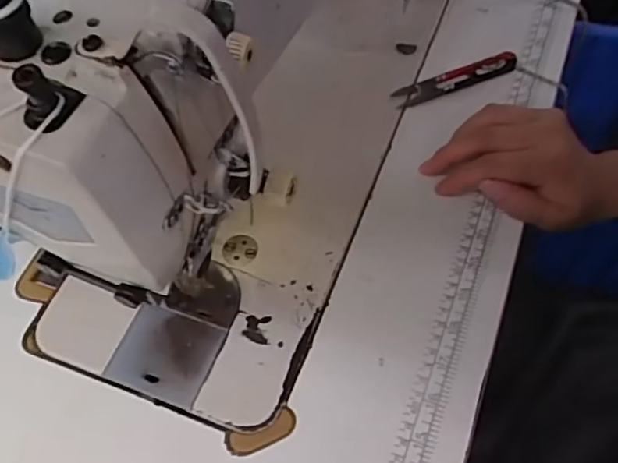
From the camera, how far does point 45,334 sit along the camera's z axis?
0.408m

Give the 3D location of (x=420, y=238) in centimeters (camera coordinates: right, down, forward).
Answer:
(8.1, 0.5, 43.9)

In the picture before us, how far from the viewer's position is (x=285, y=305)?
0.412 meters

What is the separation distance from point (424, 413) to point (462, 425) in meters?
0.023

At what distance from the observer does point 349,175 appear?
0.475 meters

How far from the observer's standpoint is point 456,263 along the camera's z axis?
0.422 meters

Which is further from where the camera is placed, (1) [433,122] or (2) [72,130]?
(1) [433,122]

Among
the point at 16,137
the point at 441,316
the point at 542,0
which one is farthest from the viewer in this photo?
the point at 542,0

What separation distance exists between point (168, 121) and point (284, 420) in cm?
20.7

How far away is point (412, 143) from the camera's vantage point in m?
0.474

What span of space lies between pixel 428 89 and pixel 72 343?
0.337 m

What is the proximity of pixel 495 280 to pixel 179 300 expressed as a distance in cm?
21.6

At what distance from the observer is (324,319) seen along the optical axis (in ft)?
1.324

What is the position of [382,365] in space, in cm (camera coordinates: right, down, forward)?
(4.7, 8.6, 38.7)

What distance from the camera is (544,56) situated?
514 millimetres

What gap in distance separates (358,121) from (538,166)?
153 millimetres

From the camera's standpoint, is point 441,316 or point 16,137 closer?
point 16,137

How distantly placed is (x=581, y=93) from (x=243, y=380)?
507 mm

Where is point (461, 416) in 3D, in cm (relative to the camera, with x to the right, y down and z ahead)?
(9.2, 11.2, 36.4)

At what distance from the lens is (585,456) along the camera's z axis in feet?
1.639

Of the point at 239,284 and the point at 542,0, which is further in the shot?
the point at 542,0

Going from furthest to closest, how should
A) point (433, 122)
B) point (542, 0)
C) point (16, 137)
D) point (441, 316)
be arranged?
point (542, 0)
point (433, 122)
point (441, 316)
point (16, 137)

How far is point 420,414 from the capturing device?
0.369 meters
